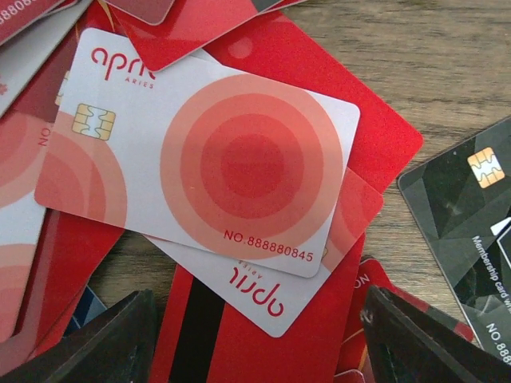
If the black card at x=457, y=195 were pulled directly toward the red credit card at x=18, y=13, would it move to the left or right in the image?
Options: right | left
left
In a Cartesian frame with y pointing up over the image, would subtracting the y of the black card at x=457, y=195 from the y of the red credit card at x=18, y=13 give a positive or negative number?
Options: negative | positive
positive
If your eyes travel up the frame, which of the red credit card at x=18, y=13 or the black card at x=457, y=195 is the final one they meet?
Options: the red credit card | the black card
the red credit card
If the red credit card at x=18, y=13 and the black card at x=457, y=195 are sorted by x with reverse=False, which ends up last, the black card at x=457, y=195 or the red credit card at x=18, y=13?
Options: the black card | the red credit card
the black card
